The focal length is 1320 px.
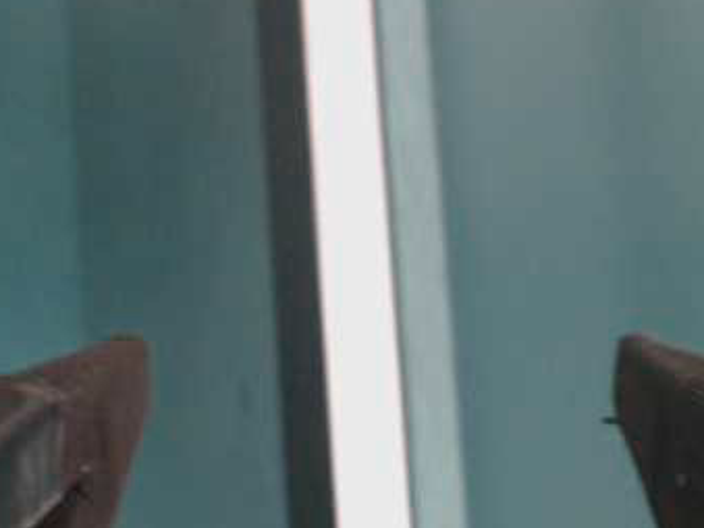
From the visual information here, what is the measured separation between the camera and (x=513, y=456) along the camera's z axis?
33.7 cm

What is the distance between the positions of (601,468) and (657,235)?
63mm

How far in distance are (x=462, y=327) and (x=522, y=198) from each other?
3.9 cm

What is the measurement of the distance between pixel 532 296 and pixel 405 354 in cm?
3.7

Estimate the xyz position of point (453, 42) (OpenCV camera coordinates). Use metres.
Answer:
(0.028, -0.061, 0.364)

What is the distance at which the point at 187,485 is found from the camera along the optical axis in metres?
0.34

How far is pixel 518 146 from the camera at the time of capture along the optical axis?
356mm

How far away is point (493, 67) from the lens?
36.2cm

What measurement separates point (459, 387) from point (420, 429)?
1.5 cm

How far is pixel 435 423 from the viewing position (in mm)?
340

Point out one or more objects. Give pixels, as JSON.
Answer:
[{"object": "board", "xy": [358, 435]}]

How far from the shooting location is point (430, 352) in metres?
0.34

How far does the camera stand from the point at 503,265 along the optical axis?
0.35 meters

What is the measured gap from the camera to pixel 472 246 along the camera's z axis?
35.1 cm

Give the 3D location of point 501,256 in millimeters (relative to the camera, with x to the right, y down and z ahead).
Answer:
(40, -2, 350)
